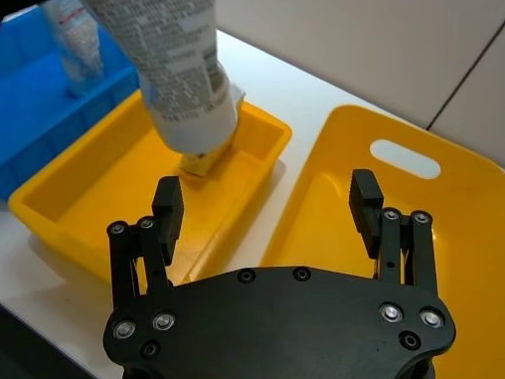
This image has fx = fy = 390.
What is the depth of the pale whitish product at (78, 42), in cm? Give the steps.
True size ≈ 4.7 cm
Opposite edges: (59, 49), (97, 37)
Size in the image = √((97 - 59)² + (49 - 37)²) = 40 px
Depth = focal length · true size / size in the image = 390 · 4.7 / 40 = 45.8 cm
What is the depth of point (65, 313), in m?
0.360
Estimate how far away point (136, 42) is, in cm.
15.7
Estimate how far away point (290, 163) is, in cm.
51.6
